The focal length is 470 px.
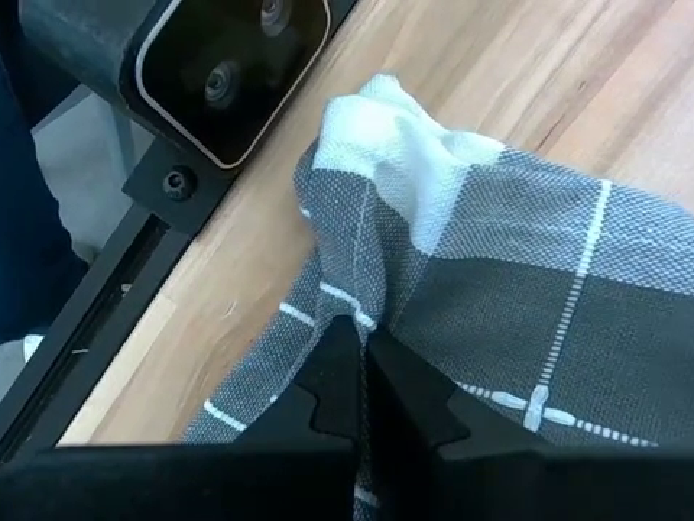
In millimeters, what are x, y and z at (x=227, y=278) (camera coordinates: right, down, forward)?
(-29, 4, 113)

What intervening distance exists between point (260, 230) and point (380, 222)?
30 mm

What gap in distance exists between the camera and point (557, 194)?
0.333 feet

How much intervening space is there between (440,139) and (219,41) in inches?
2.05

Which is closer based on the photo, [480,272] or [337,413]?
[337,413]

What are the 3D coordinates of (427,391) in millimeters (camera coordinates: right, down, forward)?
(12, 20, 74)

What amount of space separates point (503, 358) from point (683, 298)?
36 millimetres

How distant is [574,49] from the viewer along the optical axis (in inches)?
4.41

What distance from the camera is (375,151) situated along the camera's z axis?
0.10 m

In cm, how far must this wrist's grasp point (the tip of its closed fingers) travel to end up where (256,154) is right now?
5.2

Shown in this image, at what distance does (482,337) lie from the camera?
0.10 m

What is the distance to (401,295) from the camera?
105 millimetres

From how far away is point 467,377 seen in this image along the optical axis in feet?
0.33

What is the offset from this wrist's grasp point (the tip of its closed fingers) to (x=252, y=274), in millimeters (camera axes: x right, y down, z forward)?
(-26, -16, 3)

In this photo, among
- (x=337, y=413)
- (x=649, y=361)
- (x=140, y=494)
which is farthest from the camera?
(x=649, y=361)

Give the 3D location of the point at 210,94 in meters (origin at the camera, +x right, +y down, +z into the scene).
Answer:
(-0.025, -0.030, 0.083)

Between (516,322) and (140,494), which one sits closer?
(140,494)

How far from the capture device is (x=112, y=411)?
11.2 cm

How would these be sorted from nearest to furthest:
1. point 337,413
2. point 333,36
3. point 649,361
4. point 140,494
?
point 140,494 → point 337,413 → point 649,361 → point 333,36

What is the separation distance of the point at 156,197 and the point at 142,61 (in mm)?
51

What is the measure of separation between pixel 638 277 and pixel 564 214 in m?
0.02

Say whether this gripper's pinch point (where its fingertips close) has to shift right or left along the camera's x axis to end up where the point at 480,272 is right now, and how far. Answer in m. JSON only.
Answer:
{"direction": "right", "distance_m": 0.025}

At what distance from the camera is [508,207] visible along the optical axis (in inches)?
4.03

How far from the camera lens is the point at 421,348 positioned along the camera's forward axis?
0.10m

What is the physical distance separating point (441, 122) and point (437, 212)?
0.02 meters

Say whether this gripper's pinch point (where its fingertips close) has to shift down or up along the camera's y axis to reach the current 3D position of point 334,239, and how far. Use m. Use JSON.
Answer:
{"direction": "up", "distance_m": 0.023}
